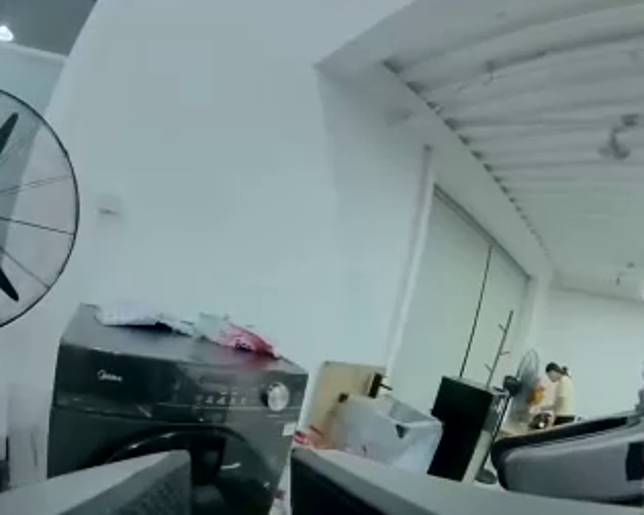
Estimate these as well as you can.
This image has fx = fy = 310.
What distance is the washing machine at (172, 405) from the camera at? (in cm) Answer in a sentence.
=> The z-distance from the camera to the washing machine at (172, 405) is 51.4 cm.
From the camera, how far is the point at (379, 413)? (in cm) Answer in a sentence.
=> The point at (379, 413) sits 162.4 cm from the camera.
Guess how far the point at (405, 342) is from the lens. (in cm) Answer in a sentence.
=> The estimated depth of the point at (405, 342) from the camera is 245.6 cm.
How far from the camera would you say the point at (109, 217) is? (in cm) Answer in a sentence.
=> Measured from the camera, the point at (109, 217) is 104.4 cm away.
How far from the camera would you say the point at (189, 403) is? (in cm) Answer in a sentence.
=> The point at (189, 403) has a depth from the camera of 53.4 cm.
